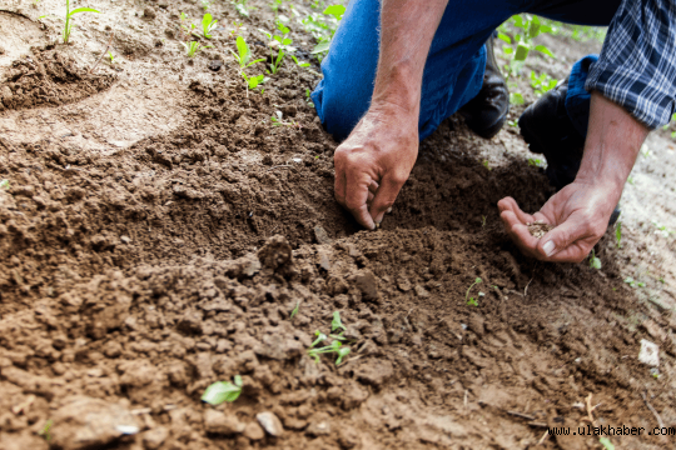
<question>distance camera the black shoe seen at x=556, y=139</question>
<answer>82.6 centimetres</answer>
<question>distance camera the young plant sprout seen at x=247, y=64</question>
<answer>75.9 centimetres</answer>
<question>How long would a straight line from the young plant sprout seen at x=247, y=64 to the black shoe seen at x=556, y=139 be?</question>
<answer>48.2 centimetres</answer>
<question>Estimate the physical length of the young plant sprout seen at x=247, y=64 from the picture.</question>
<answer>7.5 centimetres</answer>
